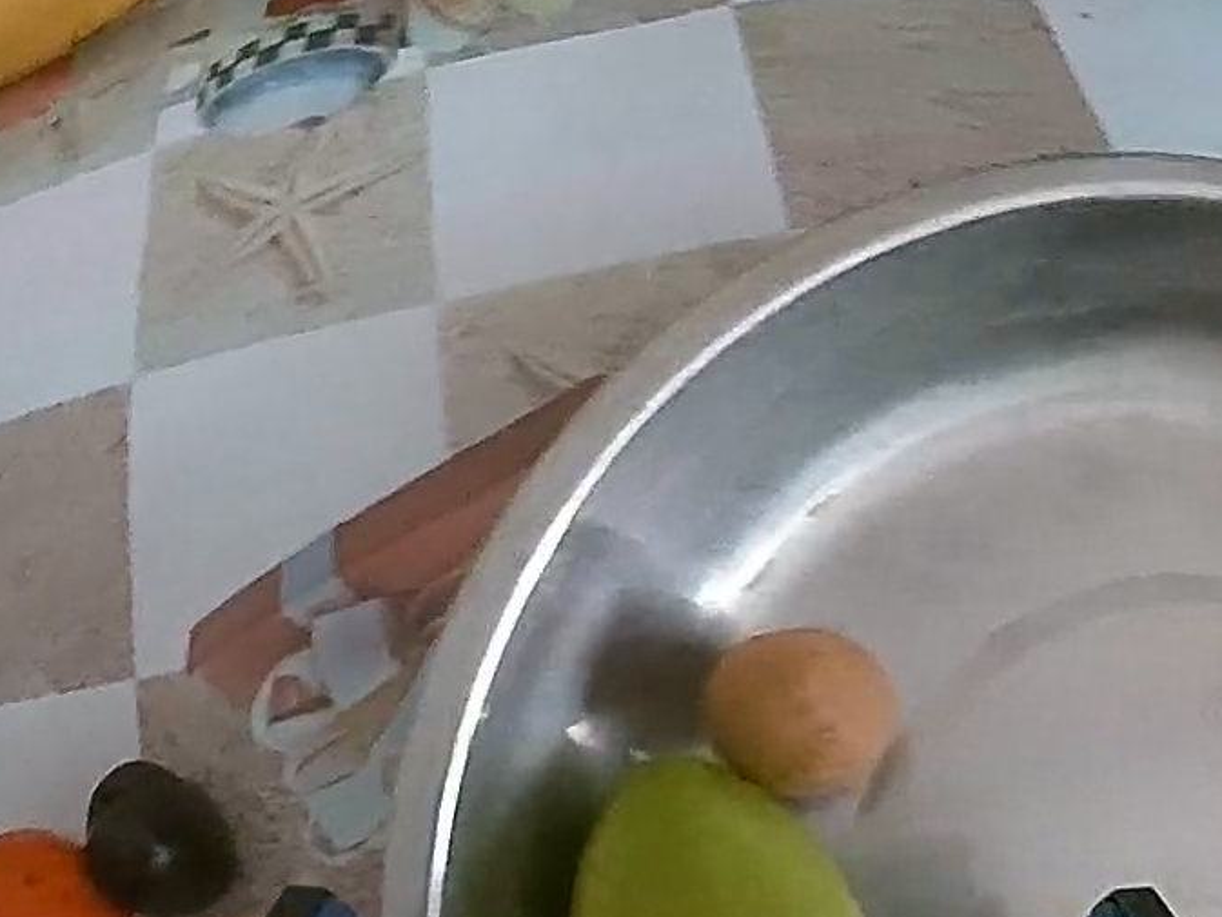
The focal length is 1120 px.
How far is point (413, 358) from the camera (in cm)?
19.4
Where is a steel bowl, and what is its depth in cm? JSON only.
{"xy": [1081, 236], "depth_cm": 16.1}
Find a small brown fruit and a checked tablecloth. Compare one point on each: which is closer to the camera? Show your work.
Small brown fruit: at (799, 712), depth ≈ 15.1 cm
Checked tablecloth: at (897, 71), depth ≈ 20.2 cm
Compare the depths: 15.1 < 20.2
Answer: small brown fruit
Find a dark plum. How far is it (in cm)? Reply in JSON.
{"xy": [158, 834], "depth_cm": 15.6}
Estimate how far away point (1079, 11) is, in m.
0.204
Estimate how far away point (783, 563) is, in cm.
17.4
